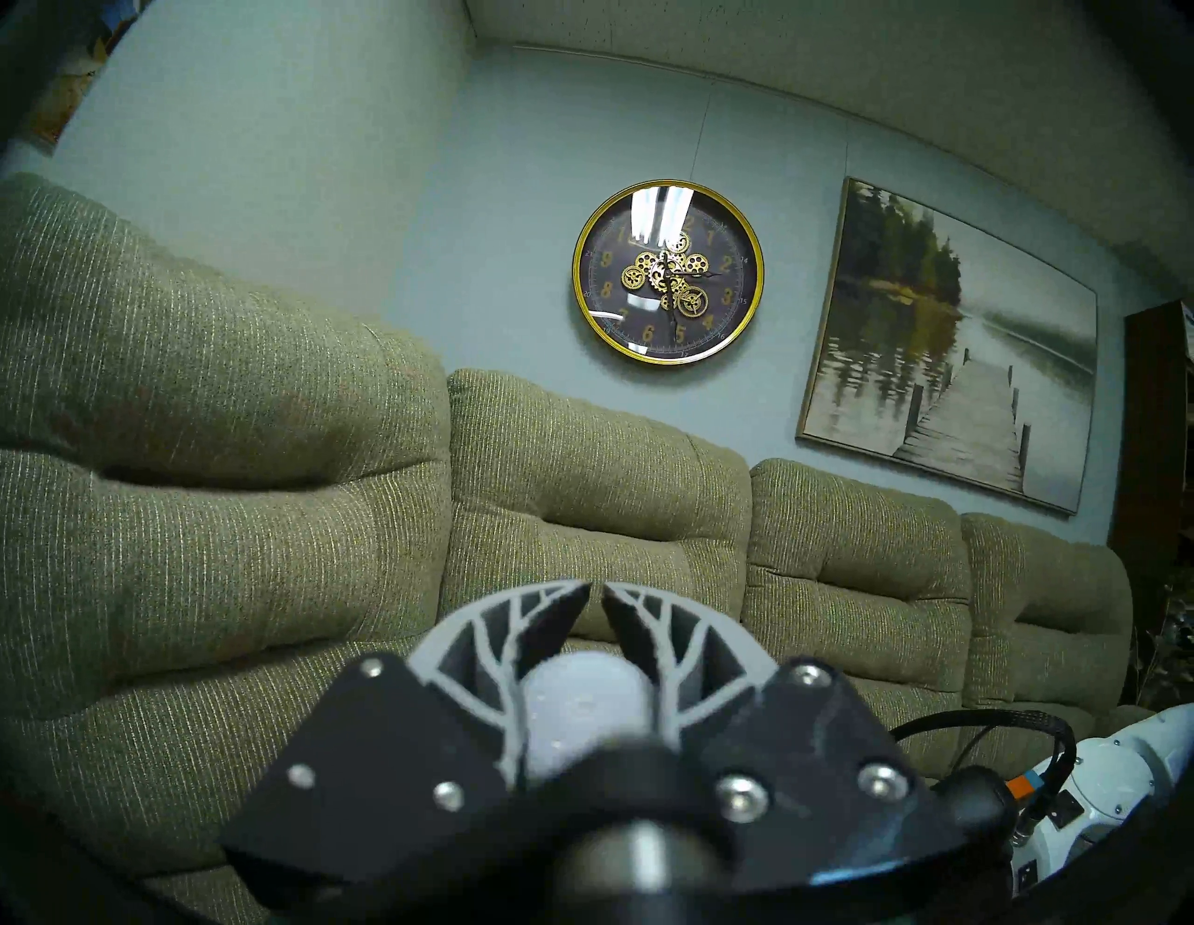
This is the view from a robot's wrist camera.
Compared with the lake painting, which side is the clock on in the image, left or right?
left

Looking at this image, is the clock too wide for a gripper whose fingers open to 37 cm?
yes

